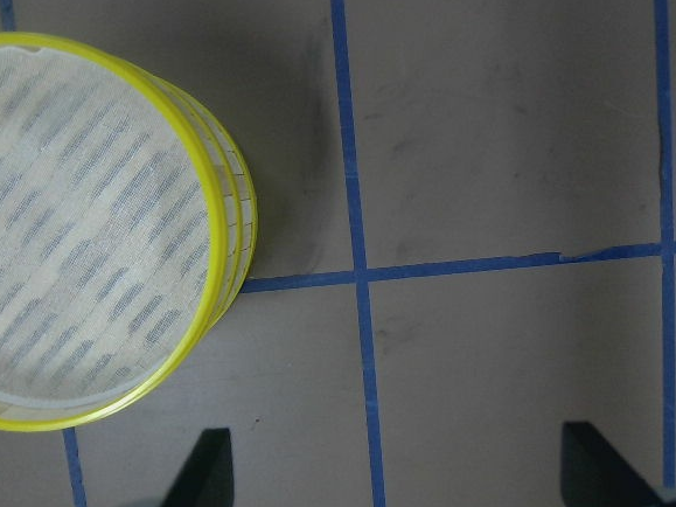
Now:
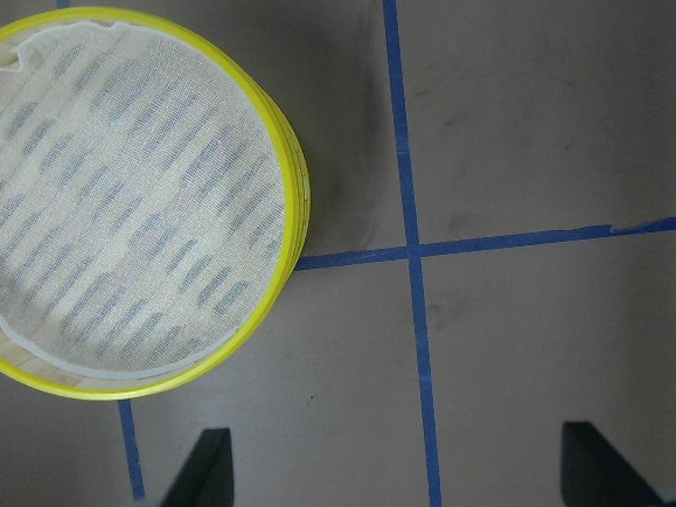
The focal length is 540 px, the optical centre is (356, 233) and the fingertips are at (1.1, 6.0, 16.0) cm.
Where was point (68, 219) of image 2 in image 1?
out of view
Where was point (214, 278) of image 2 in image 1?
[145, 306]
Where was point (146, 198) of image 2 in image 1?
[77, 224]
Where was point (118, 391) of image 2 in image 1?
[41, 423]
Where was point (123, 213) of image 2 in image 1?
[53, 239]
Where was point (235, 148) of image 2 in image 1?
[166, 176]
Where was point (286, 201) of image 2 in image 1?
[211, 231]
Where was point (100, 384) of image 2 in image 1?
[26, 414]
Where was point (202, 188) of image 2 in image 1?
[134, 216]
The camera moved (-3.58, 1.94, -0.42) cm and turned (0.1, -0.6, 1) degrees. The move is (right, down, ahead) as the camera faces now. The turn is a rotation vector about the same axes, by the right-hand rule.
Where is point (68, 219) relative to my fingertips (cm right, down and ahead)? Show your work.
Same point in image 1: out of view, so can't triangulate
Depth ~ 32.8 cm
Right of the camera = (x - centre x) * depth / focal length = (68 - 356) * 32.8 / 540 = -17.5 cm
Down from the camera = (y - centre y) * depth / focal length = (219 - 233) * 32.8 / 540 = -0.9 cm
From the fingertips = (right, down, depth) - fingertips = (-17.5, -0.9, 32.8) - (1.1, 6.0, 16.0) = (-18.6, -6.9, 16.8) cm
Between the fingers? no
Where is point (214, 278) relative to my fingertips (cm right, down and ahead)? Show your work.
Same point in image 1: (145, 306)
Lens distortion: small
Without the rotation = (145, 306) rotated by (-0.1, 0.6, -1) degrees = (153, 310)
Disparity in x = 153 - 214 = -61 px
Pixels from centre = 153 - 356 = -203 px
Depth = (focal length * move right - pixels from centre * move ahead) / disparity = (540 * (-3.58) - (-203) * (-0.42)) / (-61) = (-1933.2 - 85.26) / (-61) = -2018.46 / (-61) = 33.1 cm
Right of the camera = (x - centre x) * depth / focal length = (214 - 356) * 33.1 / 540 = -8.7 cm
Down from the camera = (y - centre y) * depth / focal length = (278 - 233) * 33.1 / 540 = 2.8 cm
From the fingertips = (right, down, depth) - fingertips = (-8.7, 2.8, 33.1) - (1.1, 6.0, 16.0) = (-9.8, -3.2, 17.1) cm
Between the fingers? no
